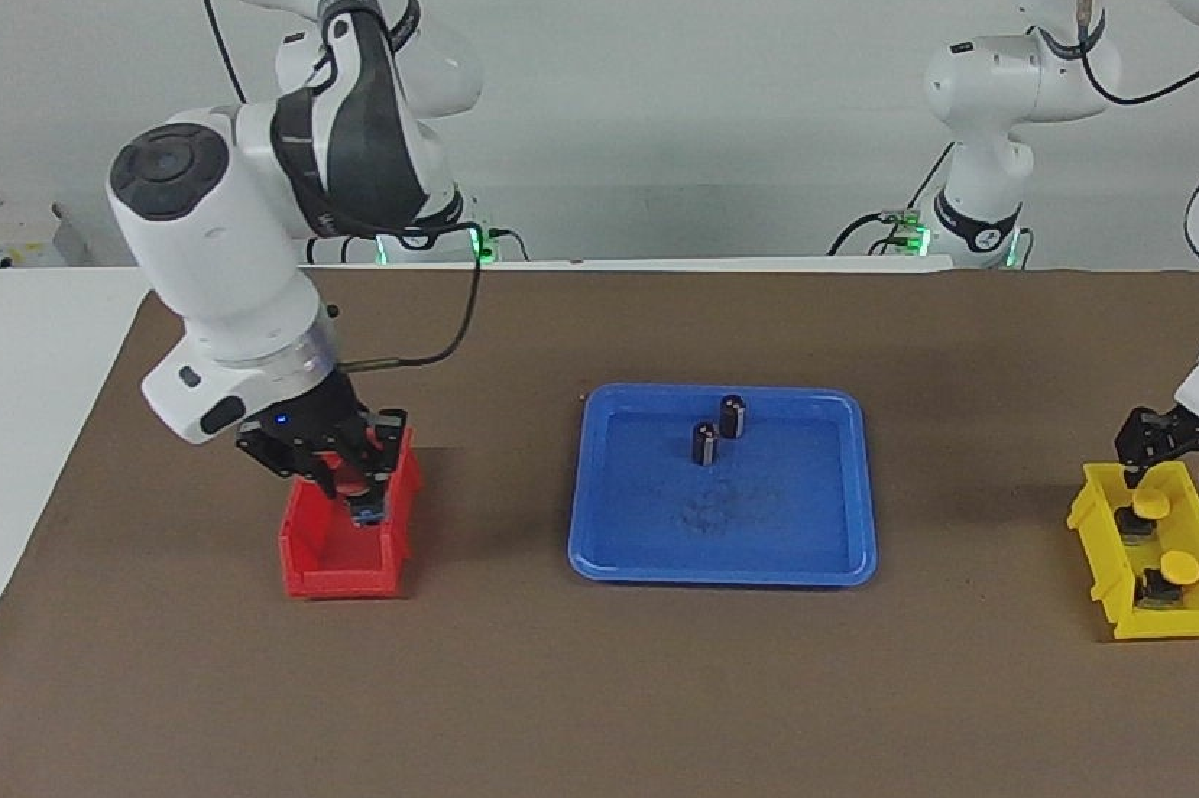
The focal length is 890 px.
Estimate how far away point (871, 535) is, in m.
0.97
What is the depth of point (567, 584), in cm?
96.1
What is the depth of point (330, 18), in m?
0.64
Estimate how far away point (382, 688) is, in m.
0.89
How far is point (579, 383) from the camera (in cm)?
112.2
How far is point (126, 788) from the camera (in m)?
0.83
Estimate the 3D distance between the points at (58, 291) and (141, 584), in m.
0.51
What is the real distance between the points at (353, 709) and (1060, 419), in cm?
87.0
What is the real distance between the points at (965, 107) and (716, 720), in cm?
81.7
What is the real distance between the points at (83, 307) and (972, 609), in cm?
118.8
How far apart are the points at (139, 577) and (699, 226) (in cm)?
136.4
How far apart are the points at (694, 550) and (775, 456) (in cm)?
16.1
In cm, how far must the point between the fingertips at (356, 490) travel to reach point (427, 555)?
18.9
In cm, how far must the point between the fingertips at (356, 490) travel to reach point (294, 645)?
22.4
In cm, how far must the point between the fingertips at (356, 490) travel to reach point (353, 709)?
23.4
